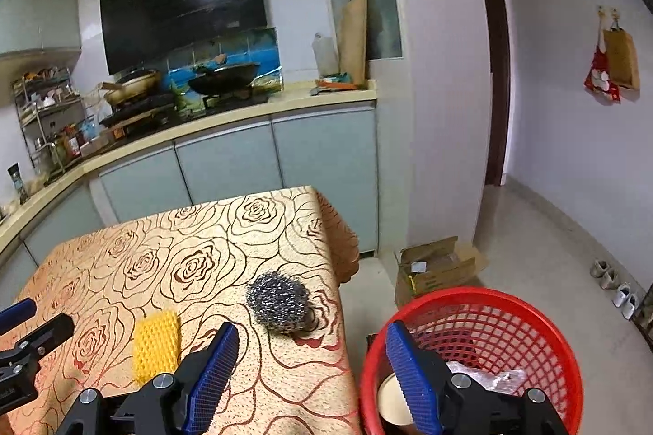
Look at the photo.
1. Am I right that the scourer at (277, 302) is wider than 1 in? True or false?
true
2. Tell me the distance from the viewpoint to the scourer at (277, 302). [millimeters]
212 mm
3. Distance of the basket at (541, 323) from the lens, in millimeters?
199 mm
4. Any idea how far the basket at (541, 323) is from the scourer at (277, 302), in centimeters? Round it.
25 cm
